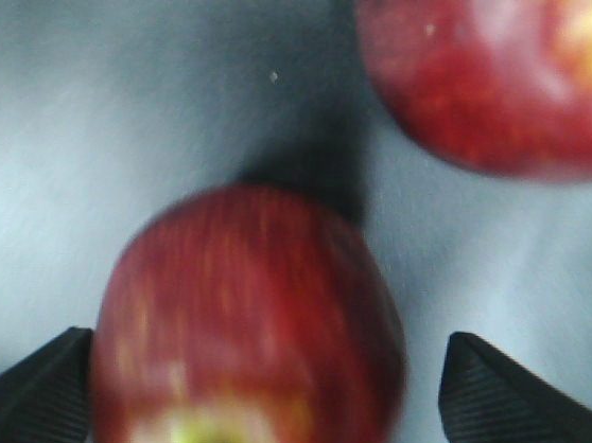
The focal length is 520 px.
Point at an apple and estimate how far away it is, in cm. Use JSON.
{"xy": [247, 360], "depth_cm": 8.9}
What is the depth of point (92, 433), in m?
0.102
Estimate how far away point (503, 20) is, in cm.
7.1
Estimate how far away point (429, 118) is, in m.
0.088
